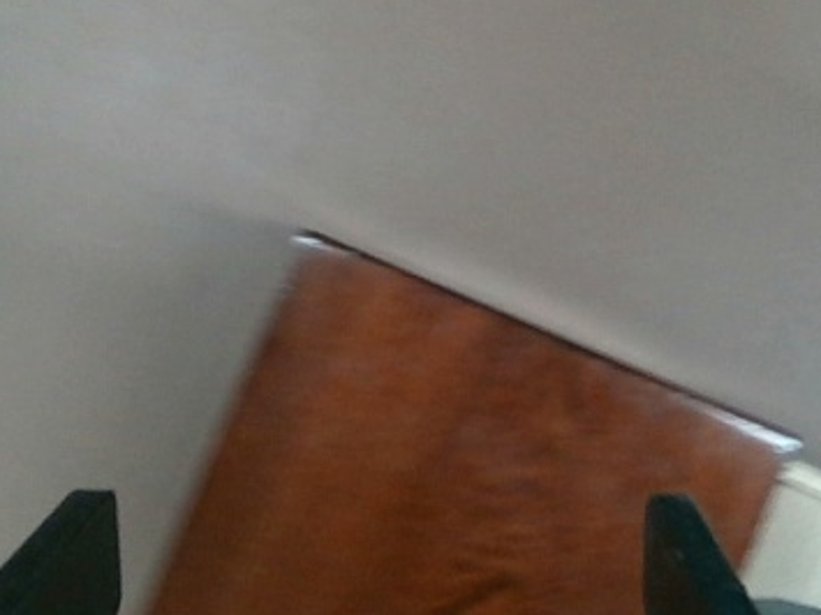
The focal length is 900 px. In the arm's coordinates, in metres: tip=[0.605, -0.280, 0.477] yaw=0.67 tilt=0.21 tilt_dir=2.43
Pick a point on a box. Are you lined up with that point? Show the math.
Box: pixel (479, 516)
Going straight down, the gripper lands at: (442, 396)
Offset right in the picture ~ 0.017 m
Offset up in the picture ~ -0.056 m
Picture right, in the arm's axes = (cos(yaw), sin(yaw)) = (cos(0.67), sin(0.67)) = (0.784, 0.621)
Picture up, in the arm's axes = (-sin(yaw), cos(yaw)) = (-0.621, 0.784)
Move = offset right * picture right + offset up * picture up = 0.017 * (0.784, 0.621) + (-0.056) * (-0.621, 0.784) = (0.048, -0.033) m
New position = tip + move = (0.605, -0.280) + (0.048, -0.033) = (0.653, -0.313) m
Distance to move = sqrt(0.048**2 + (-0.033)**2) = 0.058 m
Lined up (within 0.02 m)? 0.058 >= 0.02, so no
